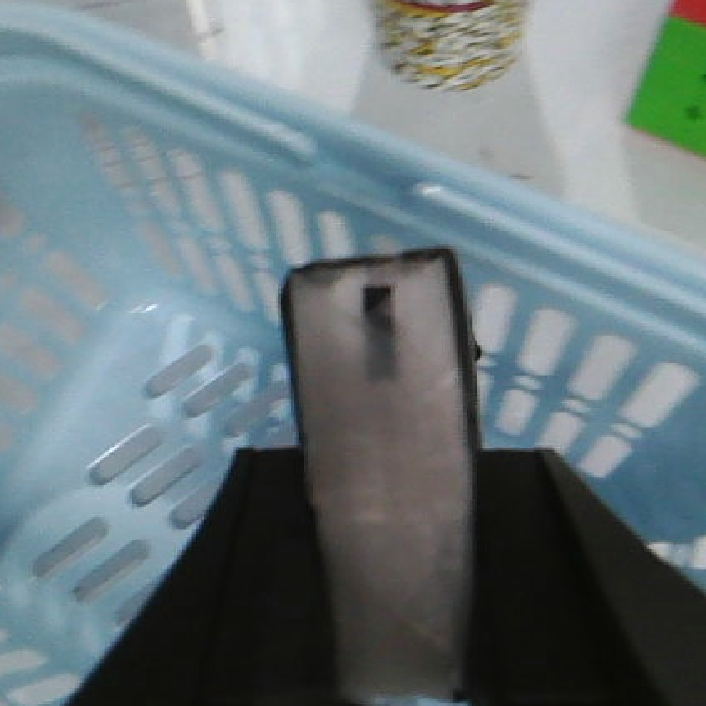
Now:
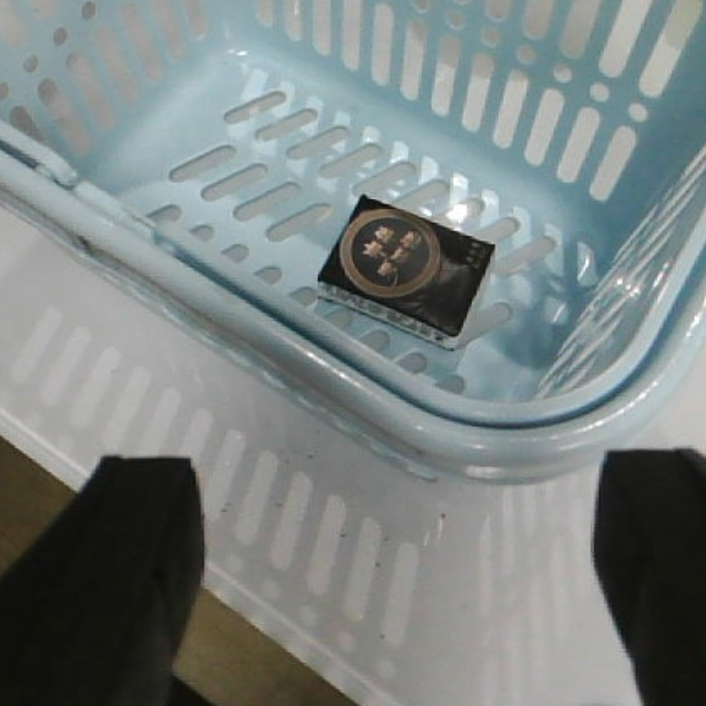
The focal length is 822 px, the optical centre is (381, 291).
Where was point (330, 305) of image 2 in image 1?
hidden
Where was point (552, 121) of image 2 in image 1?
[523, 410]
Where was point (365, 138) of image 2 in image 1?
hidden
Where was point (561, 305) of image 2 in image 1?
hidden
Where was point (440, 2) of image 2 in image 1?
hidden
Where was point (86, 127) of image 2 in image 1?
out of view
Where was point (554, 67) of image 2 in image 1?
[519, 376]
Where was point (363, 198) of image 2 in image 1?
hidden
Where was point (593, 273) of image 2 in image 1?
hidden
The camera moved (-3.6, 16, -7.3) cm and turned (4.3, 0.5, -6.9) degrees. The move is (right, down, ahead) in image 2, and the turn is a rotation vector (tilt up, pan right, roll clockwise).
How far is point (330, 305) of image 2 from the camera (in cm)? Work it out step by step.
Match in image 1: hidden, so can't triangulate
Depth ≈ 41.4 cm
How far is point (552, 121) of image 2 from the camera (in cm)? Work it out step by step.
Match in image 1: (523, 410)
Lens distortion: small
Without the rotation = (523, 410) rotated by (-4.3, -0.5, 6.9) degrees = (498, 490)
Disparity in y = 490 - 121 = 369 px
Pixels from centre = 490 - 291 = 199 px
Depth = (focal length * move down - pixels from centre * move ahead) / disparity = (822 * 16 - 199 * (-7.3)) / 369 = (13152 - (-1452.7)) / 369 = 14604.7 / 369 = 39.6 cm
